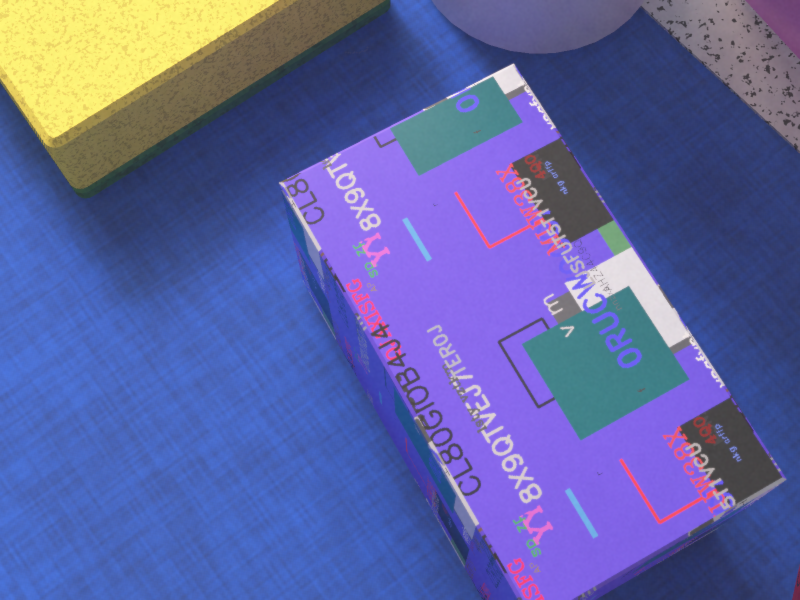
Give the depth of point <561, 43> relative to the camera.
392 mm.
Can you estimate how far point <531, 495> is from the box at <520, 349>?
33 mm.
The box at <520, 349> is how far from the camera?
294 mm.
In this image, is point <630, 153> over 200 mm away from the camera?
Yep.
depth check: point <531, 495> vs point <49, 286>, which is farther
Point <49, 286>.
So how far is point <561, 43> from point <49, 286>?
165 mm.
